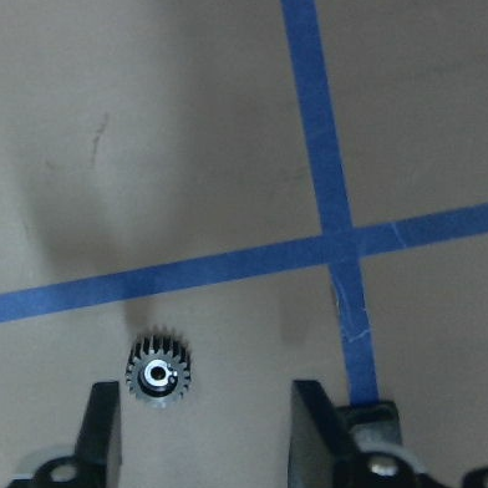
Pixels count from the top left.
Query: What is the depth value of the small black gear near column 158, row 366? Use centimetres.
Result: 19.5 cm.
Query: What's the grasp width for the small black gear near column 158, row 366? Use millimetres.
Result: roughly 22 mm
